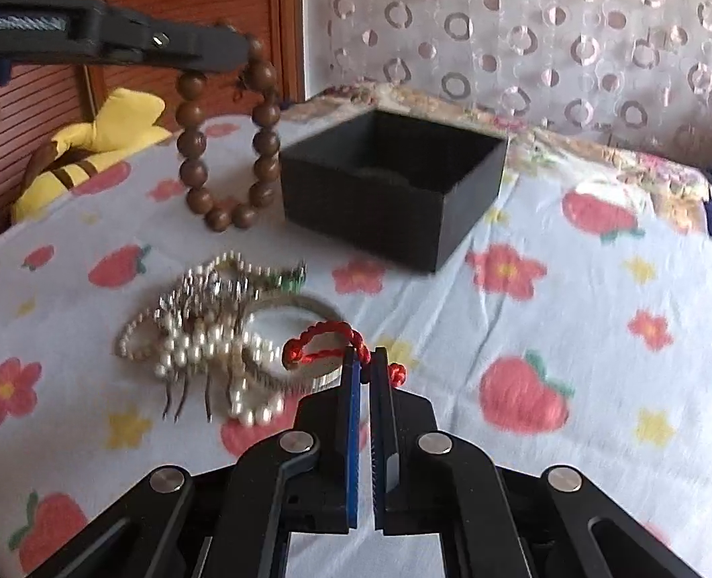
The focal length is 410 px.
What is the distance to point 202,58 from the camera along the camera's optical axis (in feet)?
0.437

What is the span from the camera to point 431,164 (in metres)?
0.338

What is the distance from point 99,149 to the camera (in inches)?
25.20

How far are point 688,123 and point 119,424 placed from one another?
228.3 centimetres

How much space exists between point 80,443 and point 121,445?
0.026 metres

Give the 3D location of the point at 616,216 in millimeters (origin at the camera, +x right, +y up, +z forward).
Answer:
(235, 61, 317)

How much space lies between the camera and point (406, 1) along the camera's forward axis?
5.674ft

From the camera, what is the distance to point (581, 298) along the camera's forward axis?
0.792ft

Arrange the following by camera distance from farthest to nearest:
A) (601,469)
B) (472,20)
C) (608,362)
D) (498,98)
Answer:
1. (498,98)
2. (472,20)
3. (608,362)
4. (601,469)

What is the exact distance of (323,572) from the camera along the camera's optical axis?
0.131 m

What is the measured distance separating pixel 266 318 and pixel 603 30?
2045 mm

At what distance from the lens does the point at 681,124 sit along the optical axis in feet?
4.666

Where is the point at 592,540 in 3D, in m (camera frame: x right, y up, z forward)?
(0.039, -0.043, 0.051)

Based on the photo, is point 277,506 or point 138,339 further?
point 138,339

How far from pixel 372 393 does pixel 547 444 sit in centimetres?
11.9

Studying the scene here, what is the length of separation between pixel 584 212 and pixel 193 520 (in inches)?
14.26

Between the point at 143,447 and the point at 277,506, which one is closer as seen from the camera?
the point at 277,506

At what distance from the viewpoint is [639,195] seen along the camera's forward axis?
35.97 inches

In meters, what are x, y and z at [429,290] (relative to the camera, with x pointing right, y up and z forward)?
(0.045, -0.001, 0.252)

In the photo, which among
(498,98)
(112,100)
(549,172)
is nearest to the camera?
(112,100)

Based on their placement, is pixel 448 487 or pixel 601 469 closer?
pixel 448 487

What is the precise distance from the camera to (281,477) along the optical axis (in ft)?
0.238

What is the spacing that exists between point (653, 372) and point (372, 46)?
88.42 inches
